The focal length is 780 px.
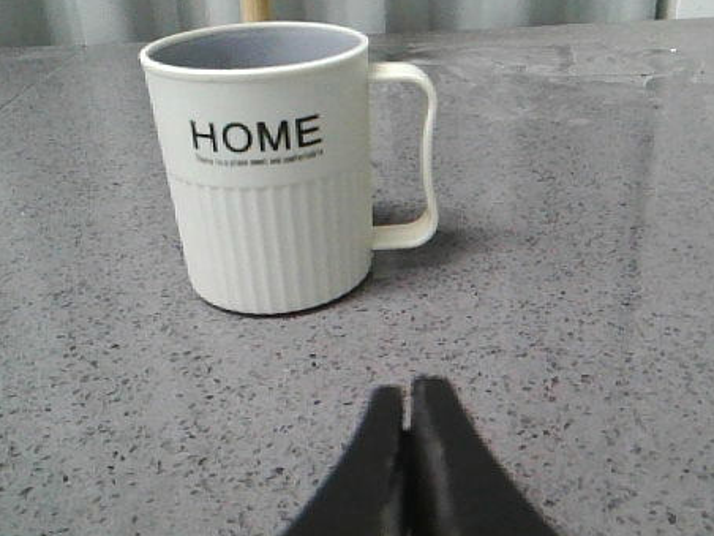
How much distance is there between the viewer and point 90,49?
2.385ft

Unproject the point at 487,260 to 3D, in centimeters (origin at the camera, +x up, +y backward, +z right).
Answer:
(0.3, -33.5, 5.7)

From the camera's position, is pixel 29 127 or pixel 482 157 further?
pixel 29 127

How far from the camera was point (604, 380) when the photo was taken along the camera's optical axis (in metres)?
0.26

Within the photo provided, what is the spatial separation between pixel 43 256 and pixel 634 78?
424 mm

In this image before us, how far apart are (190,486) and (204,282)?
0.10 m

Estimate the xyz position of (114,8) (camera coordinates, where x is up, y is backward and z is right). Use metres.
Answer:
(0.242, -0.737, -0.225)

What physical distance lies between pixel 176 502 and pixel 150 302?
0.11 m

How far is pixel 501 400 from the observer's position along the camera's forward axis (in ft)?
0.82

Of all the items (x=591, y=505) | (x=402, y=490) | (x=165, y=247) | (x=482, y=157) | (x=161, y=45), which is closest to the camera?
(x=402, y=490)

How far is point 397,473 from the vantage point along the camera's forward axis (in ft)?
0.29

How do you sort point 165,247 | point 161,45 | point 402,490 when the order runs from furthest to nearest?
point 165,247 > point 161,45 > point 402,490

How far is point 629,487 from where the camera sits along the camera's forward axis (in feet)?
0.71

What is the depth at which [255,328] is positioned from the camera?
29.9cm

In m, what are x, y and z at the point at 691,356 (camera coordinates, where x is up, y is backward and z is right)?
(-0.031, -0.265, 0.116)

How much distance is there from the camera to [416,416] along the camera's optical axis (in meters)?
0.10

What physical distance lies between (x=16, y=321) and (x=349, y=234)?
132 mm

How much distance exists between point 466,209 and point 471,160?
0.218ft

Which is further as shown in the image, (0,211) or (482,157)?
(482,157)

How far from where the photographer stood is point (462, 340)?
0.28 m

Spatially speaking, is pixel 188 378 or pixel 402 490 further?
pixel 188 378

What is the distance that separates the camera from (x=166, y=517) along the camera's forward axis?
219mm

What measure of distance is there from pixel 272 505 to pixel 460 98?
0.38m
